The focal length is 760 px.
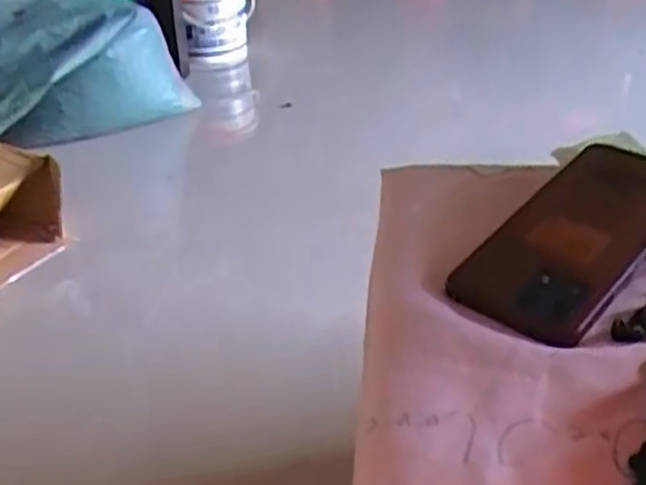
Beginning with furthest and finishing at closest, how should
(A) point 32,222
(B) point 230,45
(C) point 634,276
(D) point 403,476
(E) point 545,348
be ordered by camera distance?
1. (B) point 230,45
2. (A) point 32,222
3. (C) point 634,276
4. (E) point 545,348
5. (D) point 403,476

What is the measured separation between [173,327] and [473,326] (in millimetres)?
1075

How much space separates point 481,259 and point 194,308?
0.99m

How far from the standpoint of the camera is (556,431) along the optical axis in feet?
1.03

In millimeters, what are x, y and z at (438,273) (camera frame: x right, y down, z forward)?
(60, 16, 392)

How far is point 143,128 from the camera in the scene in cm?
119.9

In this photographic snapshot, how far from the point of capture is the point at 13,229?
1.10 meters

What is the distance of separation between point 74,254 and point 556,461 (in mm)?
1074

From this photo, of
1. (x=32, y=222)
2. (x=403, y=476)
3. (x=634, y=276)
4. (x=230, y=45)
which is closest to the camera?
(x=403, y=476)

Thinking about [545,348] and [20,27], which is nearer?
[545,348]

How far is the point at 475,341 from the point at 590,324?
0.187ft

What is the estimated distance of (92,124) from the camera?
3.973ft

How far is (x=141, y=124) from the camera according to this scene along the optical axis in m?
1.19

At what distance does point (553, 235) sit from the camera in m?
0.40

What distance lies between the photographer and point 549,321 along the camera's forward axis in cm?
36.0

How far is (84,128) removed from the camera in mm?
1220

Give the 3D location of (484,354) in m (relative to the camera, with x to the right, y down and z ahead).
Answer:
(0.074, 0.051, 0.349)

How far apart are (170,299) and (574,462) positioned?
3.619 feet

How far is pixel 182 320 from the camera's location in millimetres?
1352

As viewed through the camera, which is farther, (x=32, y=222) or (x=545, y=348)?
(x=32, y=222)

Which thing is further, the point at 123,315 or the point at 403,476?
the point at 123,315

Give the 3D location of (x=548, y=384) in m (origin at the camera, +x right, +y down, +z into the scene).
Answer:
(0.099, 0.062, 0.331)

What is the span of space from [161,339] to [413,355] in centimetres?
106.7
